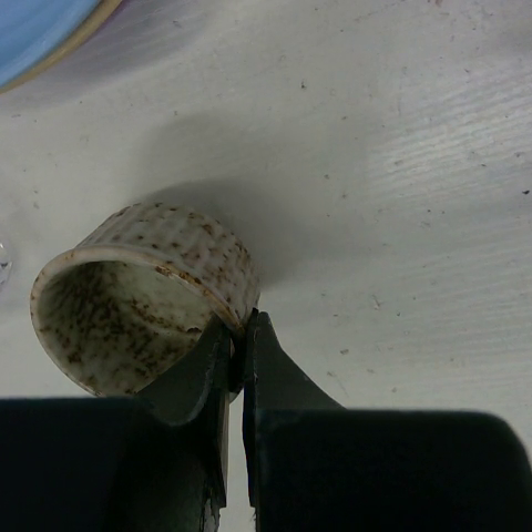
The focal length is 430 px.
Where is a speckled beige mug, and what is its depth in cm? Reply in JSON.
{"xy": [122, 304], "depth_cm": 17.4}
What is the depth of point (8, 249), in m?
0.191
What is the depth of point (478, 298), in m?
0.165
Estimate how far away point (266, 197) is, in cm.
15.8
